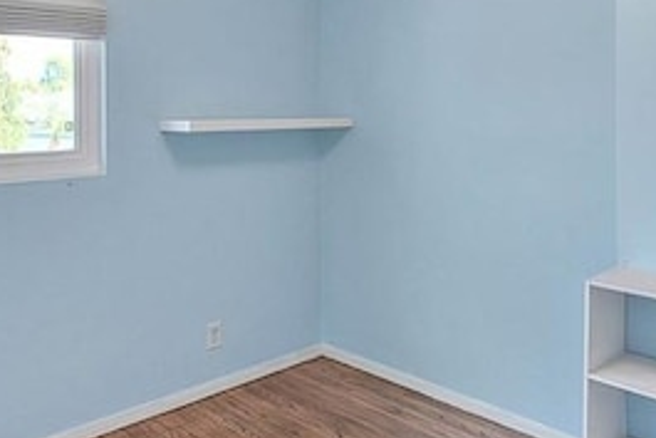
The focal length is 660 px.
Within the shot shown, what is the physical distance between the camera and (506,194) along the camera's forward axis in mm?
3174

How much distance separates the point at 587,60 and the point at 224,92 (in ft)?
5.95

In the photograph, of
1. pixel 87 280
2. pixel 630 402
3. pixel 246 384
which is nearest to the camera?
pixel 630 402

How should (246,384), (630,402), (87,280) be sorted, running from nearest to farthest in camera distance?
(630,402) → (87,280) → (246,384)

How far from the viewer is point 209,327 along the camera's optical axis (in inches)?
142

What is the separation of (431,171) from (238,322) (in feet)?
4.40

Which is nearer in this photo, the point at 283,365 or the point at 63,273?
the point at 63,273

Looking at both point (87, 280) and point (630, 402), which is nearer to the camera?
point (630, 402)

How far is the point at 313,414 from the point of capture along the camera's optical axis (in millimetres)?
3451

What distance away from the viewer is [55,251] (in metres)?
2.94

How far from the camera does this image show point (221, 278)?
362cm

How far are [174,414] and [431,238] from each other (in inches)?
61.7

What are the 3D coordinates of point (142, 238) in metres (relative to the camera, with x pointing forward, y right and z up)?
(3.25, -0.92, -0.08)

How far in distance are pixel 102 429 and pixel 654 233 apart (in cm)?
252

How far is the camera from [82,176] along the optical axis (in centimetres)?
299

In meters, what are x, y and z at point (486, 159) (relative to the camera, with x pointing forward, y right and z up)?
(3.22, 0.76, 0.31)

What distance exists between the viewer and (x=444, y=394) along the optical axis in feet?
11.8

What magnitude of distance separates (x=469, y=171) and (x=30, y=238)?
2.06 m

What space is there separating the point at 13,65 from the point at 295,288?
202 centimetres

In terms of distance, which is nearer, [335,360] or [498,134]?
[498,134]

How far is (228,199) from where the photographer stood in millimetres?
3598

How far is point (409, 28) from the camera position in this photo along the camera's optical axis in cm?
344

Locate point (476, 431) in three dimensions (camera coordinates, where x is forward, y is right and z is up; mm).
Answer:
(3301, 681, -960)
